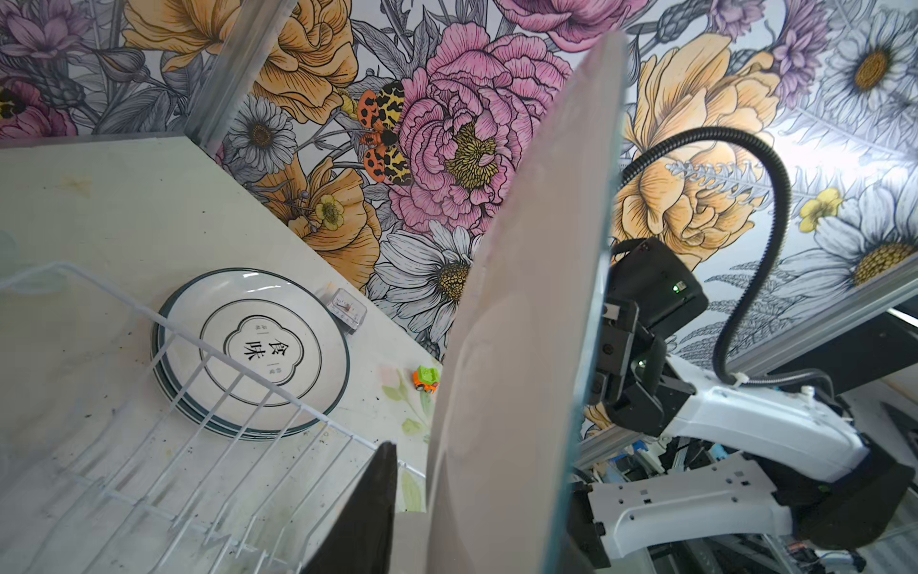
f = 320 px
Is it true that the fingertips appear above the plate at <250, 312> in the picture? No.
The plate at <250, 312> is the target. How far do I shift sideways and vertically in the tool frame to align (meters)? 0.231 m left, 0.121 m down.
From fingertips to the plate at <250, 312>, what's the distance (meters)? Approx. 0.374 m.
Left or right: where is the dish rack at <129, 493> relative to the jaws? Left.
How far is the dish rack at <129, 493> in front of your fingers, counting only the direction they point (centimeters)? Approx. 9.0 cm.
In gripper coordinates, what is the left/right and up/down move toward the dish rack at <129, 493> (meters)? 0.238 m left, 0.159 m down.
